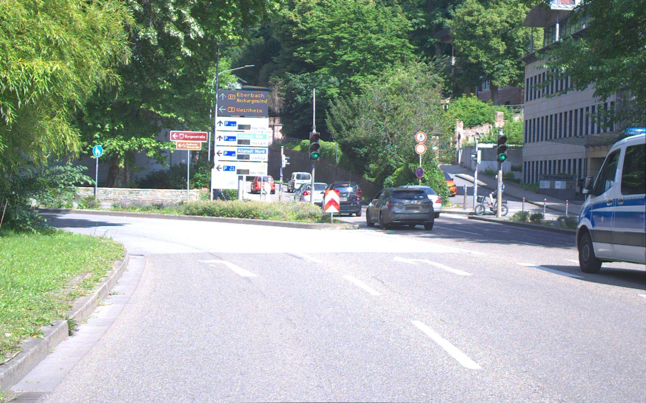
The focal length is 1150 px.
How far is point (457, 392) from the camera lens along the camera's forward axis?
834 centimetres

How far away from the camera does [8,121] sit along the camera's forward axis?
22842mm

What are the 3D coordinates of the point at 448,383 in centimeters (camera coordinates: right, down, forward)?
(97, 140, 873)

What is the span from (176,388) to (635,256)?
36.7ft

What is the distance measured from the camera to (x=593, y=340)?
11.1 m

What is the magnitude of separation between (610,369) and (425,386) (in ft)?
5.83

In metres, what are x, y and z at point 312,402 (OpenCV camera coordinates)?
(-0.06, 1.41, 7.96)

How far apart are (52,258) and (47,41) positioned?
5951 millimetres

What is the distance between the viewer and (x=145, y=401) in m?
7.93

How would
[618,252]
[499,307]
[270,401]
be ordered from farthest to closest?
[618,252], [499,307], [270,401]

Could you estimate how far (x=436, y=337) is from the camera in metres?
11.2

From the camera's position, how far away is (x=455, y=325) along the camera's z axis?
476 inches

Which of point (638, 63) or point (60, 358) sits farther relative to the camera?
point (638, 63)

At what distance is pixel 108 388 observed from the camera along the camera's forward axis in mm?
8298

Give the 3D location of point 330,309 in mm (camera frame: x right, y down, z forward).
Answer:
(120, 1319, 13640)

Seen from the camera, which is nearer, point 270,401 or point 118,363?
point 270,401

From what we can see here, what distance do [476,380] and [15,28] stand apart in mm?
15549

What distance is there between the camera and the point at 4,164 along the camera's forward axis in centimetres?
2539

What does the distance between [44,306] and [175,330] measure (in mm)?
1498

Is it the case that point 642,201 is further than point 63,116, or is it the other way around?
point 63,116

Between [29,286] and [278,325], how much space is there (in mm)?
3253

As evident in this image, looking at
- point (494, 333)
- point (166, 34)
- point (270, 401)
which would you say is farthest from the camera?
point (166, 34)

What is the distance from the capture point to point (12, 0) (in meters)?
20.4
